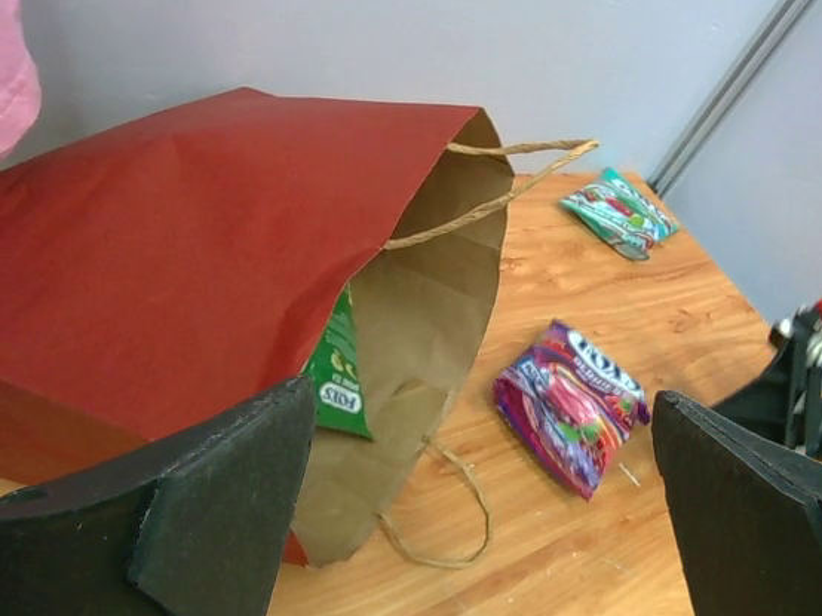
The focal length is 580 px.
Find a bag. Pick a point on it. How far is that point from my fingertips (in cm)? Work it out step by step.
Where the fingertips would meet: at (481, 396), depth ≈ 14.9 cm
Bag: at (183, 245), depth ≈ 27.0 cm
Forward = object depth − fingertip depth = 27.0 − 14.9 = 12.1 cm
Right of the fingertips ≈ -14.1 cm
Down from the fingertips ≈ -5.5 cm
Straight-line distance = √(forward² + right² + down²) = √(12.1² + (-14.1)² + (-5.5)²) = 19.4 cm
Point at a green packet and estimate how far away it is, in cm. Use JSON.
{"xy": [331, 367], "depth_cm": 42.2}
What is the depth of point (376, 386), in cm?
47.2
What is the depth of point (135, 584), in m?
0.075
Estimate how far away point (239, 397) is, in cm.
22.7
